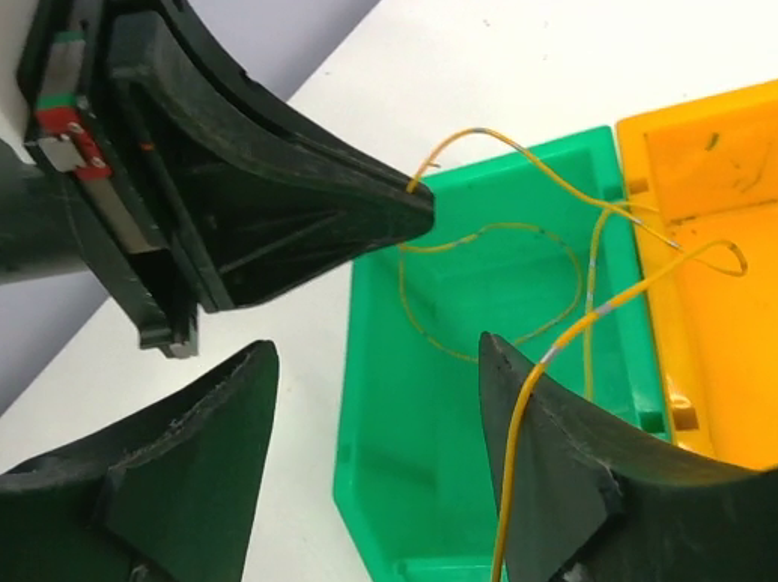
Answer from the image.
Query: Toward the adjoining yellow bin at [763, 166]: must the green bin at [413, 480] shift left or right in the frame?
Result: right
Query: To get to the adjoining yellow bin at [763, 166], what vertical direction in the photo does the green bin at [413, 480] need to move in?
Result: up
